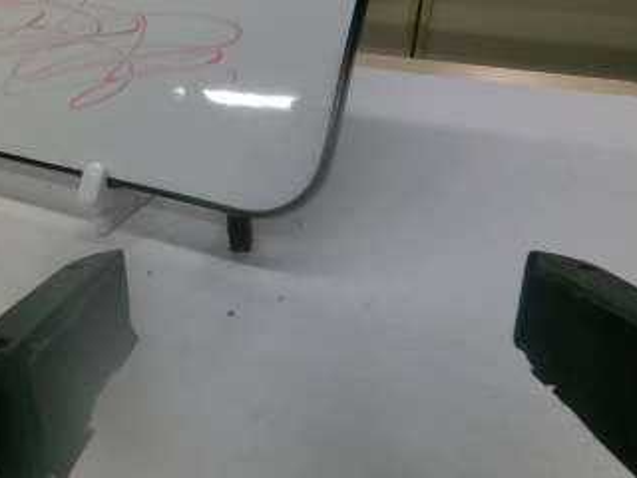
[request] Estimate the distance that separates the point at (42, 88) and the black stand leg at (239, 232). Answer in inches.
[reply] 5.2 inches.
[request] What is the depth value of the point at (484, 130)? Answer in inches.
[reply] 11.9 inches.
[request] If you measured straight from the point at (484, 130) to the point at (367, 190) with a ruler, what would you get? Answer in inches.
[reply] 4.4 inches.
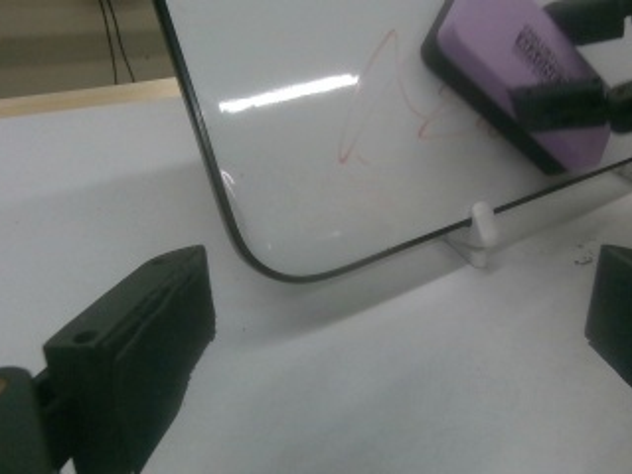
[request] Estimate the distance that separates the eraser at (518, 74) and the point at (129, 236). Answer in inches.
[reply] 8.6 inches.
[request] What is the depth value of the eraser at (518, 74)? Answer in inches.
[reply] 7.7 inches.
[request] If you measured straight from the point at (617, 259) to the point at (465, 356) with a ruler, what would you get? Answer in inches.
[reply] 4.7 inches.
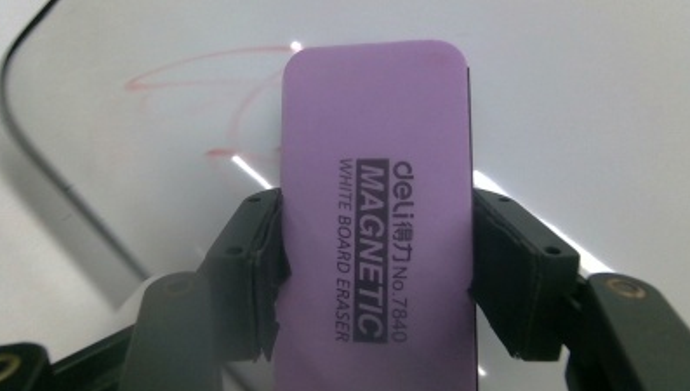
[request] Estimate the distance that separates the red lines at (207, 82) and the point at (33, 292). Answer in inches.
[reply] 4.0 inches.
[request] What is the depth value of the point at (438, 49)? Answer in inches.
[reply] 3.5 inches.
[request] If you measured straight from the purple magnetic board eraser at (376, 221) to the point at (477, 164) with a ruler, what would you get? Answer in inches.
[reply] 2.1 inches.
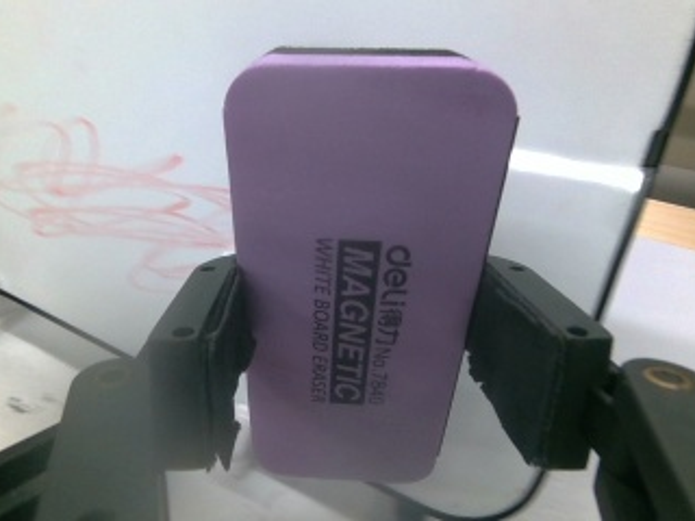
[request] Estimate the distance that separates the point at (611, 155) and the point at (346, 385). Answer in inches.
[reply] 4.9 inches.
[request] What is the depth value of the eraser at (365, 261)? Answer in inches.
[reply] 3.5 inches.
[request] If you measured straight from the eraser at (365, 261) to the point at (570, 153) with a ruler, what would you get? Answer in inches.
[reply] 4.4 inches.
